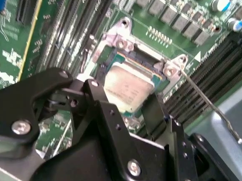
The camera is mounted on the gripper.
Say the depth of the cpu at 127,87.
Approximately 14.7 cm.
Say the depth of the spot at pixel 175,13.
Approximately 11.7 cm.
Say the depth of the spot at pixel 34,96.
Approximately 7.6 cm.
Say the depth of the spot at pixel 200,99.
Approximately 15.8 cm.
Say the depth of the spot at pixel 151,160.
Approximately 8.1 cm.
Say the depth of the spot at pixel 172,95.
Approximately 15.8 cm.
